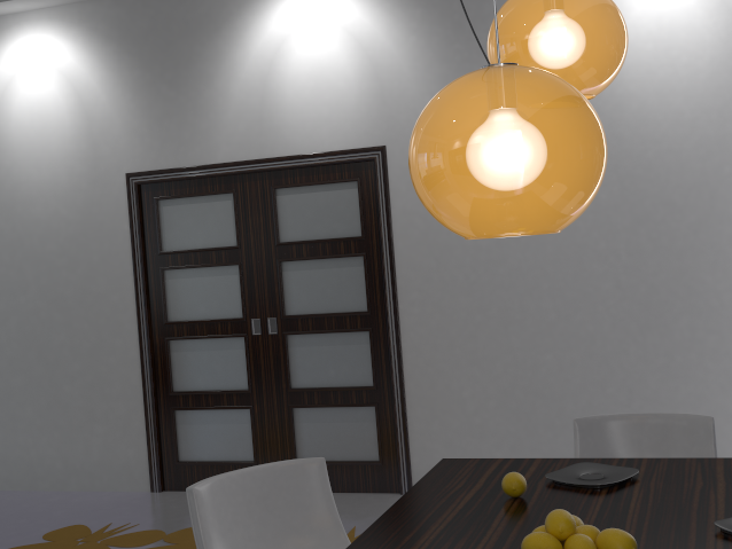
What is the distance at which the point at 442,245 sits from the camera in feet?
19.3

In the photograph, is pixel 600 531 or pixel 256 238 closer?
pixel 600 531

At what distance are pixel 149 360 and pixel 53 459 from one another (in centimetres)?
102

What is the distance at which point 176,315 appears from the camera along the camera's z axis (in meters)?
6.52

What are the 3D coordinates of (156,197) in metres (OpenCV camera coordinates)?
(-1.34, -0.49, 6.49)

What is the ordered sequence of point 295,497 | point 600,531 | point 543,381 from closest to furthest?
point 600,531, point 295,497, point 543,381

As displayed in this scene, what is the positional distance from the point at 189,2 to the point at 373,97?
1368 millimetres

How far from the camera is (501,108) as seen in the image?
5.53 feet

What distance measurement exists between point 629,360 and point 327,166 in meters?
2.08

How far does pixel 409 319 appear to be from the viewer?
597cm

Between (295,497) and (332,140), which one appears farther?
(332,140)

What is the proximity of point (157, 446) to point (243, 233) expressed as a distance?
1499 millimetres

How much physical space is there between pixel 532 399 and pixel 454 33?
6.98 feet

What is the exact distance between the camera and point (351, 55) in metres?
5.99

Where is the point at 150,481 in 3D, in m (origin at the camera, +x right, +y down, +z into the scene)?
(-1.38, 1.33, 6.60)

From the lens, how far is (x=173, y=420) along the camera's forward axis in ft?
21.5

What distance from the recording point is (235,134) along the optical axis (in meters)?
6.26

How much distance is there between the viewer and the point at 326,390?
20.3ft

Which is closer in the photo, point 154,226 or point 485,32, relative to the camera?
point 485,32

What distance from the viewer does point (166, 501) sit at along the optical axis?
6334mm

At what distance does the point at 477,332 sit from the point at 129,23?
9.72 ft

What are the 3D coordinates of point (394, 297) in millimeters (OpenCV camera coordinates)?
(165, 134, 5984)

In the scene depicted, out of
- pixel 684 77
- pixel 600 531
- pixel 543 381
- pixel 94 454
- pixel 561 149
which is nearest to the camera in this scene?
pixel 561 149
